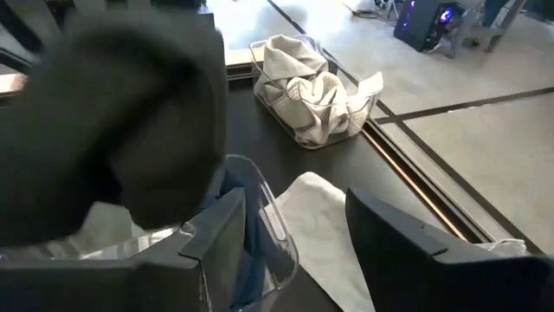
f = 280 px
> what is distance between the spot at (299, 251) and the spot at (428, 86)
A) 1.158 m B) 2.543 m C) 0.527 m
B
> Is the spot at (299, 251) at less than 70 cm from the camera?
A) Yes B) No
A
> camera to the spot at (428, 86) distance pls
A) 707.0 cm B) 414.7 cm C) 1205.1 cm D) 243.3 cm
D
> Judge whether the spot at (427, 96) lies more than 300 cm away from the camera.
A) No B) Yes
A
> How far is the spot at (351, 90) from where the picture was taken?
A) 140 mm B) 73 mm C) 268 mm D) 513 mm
D
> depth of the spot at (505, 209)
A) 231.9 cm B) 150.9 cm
B
